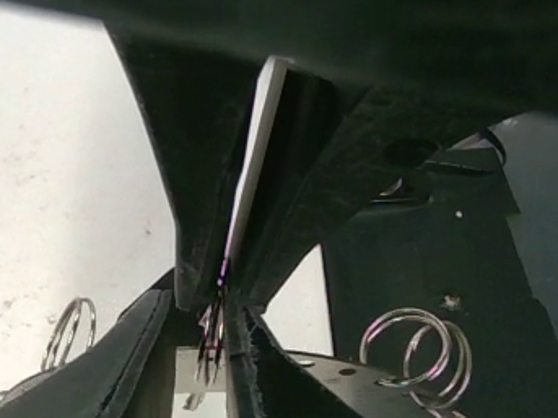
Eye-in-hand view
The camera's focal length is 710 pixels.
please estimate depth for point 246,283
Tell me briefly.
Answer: 149 mm, roughly.
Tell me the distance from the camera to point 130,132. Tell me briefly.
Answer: Close to 553 mm.
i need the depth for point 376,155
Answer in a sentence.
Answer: Its depth is about 112 mm.
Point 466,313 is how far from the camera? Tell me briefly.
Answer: 442 mm.
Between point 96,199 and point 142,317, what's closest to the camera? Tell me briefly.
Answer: Looks like point 142,317.
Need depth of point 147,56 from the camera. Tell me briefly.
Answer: 91 mm or so.
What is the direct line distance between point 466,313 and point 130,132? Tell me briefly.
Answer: roughly 286 mm
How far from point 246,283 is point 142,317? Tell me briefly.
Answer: approx 34 mm
